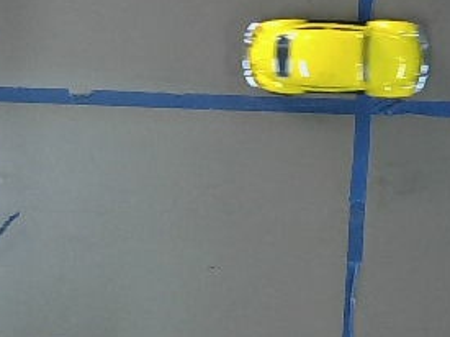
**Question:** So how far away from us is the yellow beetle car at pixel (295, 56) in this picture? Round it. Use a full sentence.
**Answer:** The yellow beetle car at pixel (295, 56) is at a depth of 46 centimetres.

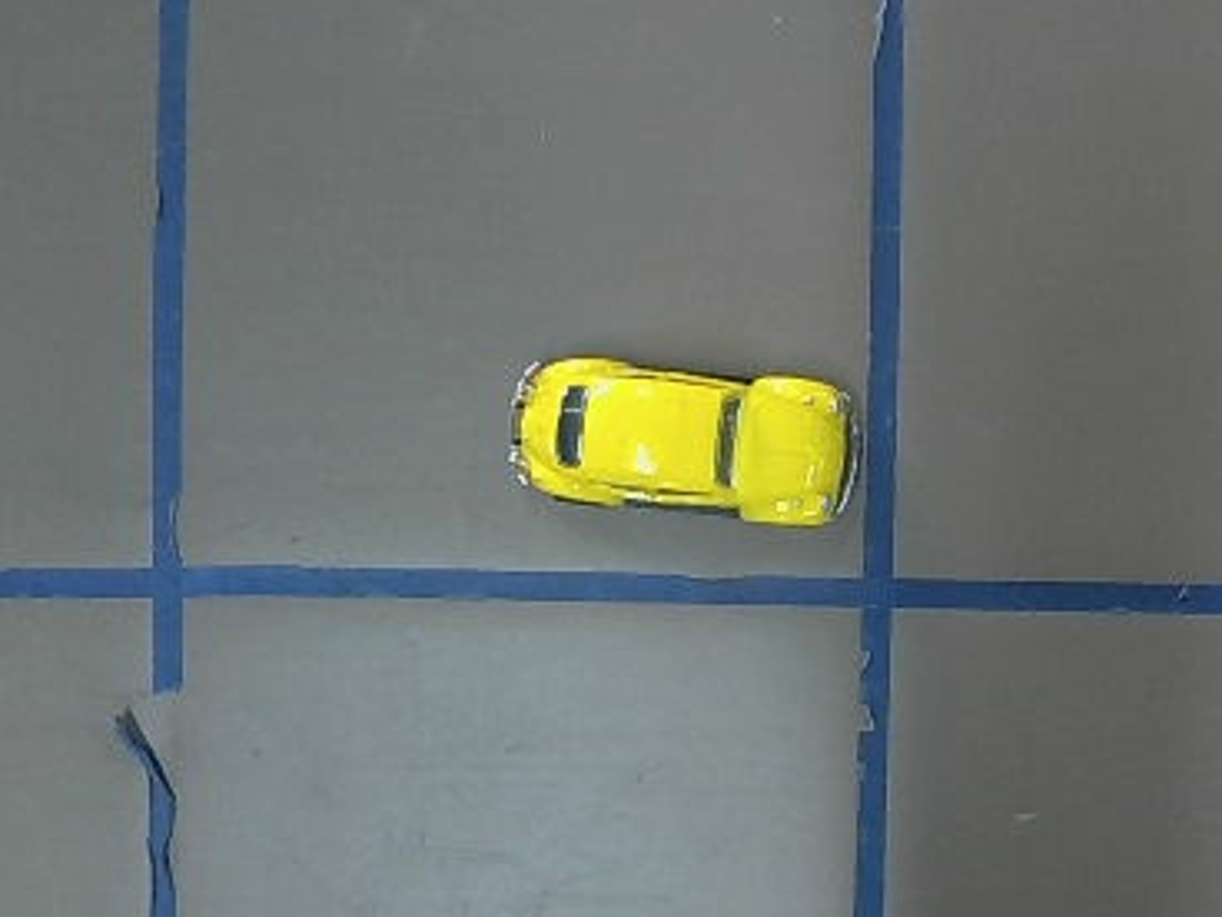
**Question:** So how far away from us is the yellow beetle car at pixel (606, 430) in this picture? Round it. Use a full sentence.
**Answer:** The yellow beetle car at pixel (606, 430) is at a depth of 49 centimetres.

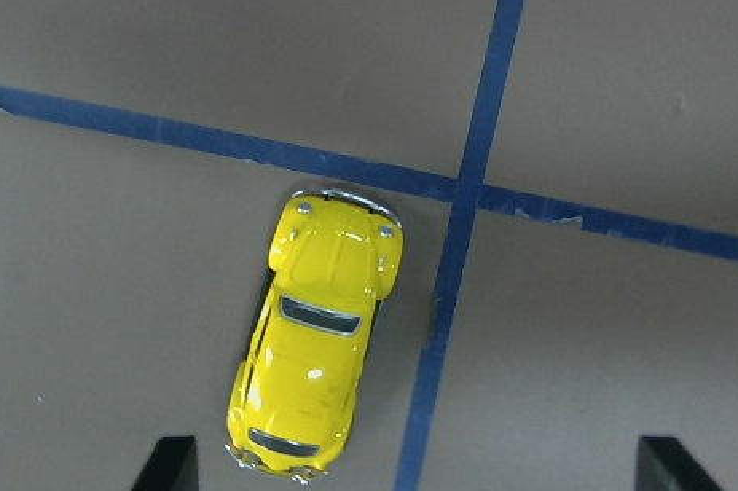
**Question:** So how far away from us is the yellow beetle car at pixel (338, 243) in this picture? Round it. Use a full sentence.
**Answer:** The yellow beetle car at pixel (338, 243) is at a depth of 25 centimetres.

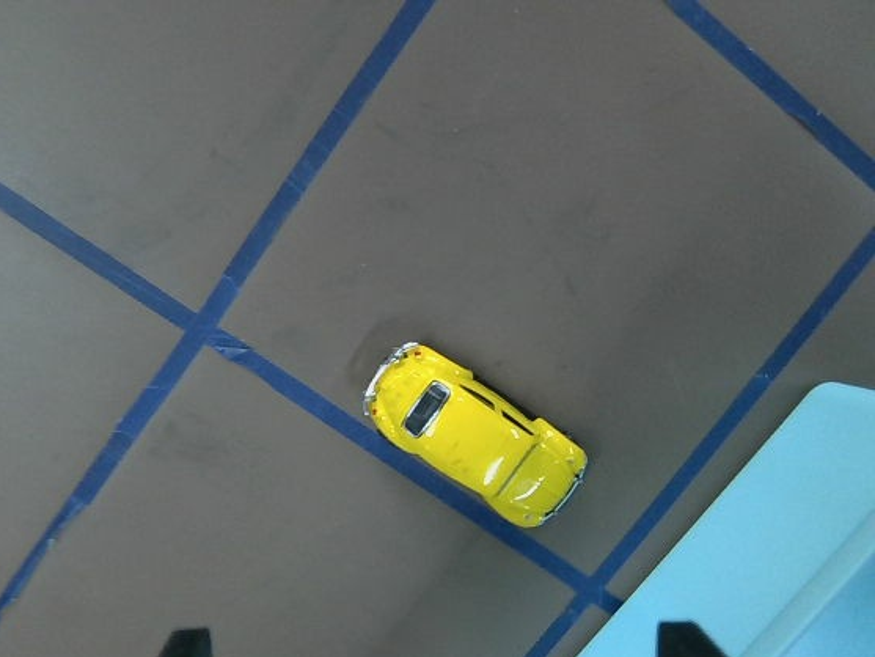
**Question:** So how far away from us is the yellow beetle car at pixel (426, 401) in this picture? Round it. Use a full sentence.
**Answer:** The yellow beetle car at pixel (426, 401) is at a depth of 32 centimetres.

